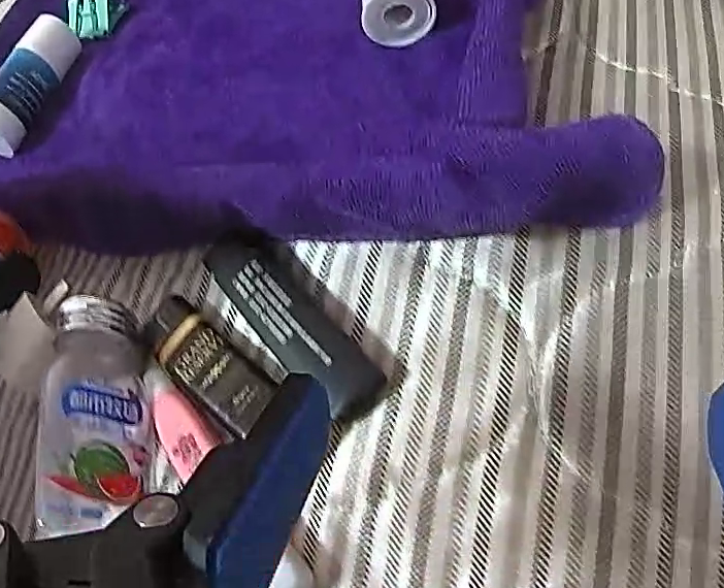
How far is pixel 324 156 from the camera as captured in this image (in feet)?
0.758

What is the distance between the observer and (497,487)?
0.162 m

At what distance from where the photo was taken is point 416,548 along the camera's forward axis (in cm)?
16.2

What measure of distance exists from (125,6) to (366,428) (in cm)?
29.7

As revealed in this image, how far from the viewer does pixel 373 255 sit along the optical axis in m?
0.209

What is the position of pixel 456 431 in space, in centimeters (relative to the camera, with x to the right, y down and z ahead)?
(2.5, 3.9, 17.4)

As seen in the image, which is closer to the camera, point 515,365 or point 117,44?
point 515,365

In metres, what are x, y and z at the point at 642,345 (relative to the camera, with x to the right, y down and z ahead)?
(0.077, 0.016, 0.165)

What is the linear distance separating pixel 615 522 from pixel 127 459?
5.61 inches

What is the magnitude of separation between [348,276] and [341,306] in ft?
0.035

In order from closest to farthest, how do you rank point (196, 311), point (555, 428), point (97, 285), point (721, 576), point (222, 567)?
point (222, 567) → point (721, 576) → point (555, 428) → point (196, 311) → point (97, 285)

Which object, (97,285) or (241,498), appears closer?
(241,498)

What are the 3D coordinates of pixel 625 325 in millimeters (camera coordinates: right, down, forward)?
(74, 10, 170)

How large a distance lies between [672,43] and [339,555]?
0.705 feet

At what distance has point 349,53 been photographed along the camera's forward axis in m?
0.254

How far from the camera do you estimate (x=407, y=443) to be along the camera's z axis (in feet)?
0.580

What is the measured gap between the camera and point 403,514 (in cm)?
16.8

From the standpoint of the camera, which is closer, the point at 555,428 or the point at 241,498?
the point at 241,498

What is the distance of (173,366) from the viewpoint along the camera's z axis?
206 mm

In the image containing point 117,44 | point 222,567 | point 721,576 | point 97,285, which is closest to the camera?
point 222,567

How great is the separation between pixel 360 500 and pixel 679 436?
0.089 metres

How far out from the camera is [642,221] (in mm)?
180

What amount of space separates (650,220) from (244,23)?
216mm
